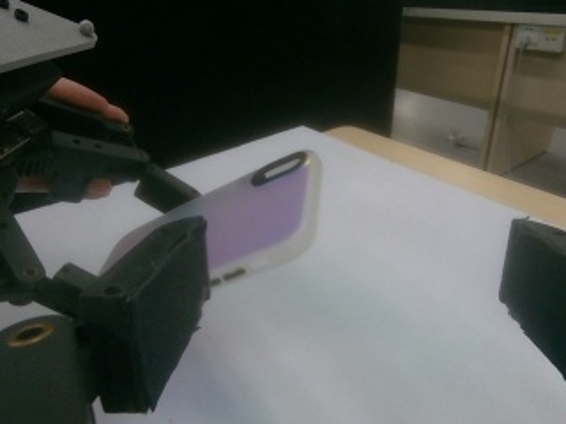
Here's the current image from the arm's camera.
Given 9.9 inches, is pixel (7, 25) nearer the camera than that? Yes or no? Yes.
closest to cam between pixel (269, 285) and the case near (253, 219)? The case near (253, 219).
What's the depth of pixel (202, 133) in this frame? 47.3 inches.
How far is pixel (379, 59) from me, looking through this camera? 53.2 inches.
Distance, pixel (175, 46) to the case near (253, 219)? 40.9 inches.
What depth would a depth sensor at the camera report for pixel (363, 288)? 12.0 inches.
